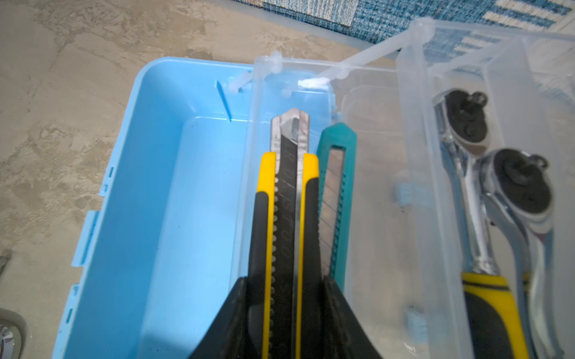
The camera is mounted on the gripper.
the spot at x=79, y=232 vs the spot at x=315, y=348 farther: The spot at x=79, y=232
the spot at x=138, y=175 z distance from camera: 158 millimeters
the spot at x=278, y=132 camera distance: 104 millimeters
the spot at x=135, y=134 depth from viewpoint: 153 millimeters
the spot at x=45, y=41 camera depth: 253 millimeters
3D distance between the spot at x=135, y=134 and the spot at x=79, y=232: 125 millimeters
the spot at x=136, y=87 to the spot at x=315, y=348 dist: 195 millimeters
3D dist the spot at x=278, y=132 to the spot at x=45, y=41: 358 millimeters
